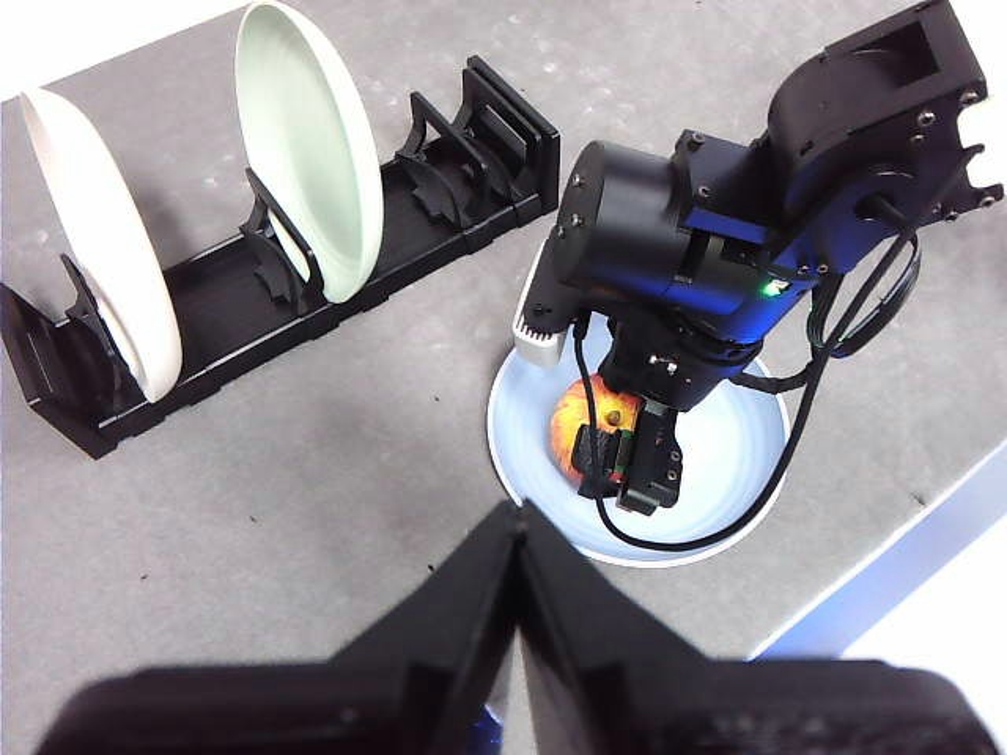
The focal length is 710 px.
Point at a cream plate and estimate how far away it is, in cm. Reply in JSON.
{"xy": [95, 238], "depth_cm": 36.8}
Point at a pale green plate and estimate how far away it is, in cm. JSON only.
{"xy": [309, 140], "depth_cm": 51.7}
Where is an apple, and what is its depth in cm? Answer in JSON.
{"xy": [571, 428], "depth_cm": 45.8}
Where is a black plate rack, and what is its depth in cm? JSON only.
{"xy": [394, 250], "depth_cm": 58.1}
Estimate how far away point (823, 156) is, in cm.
25.2
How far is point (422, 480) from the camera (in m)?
0.48
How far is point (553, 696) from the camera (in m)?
0.09
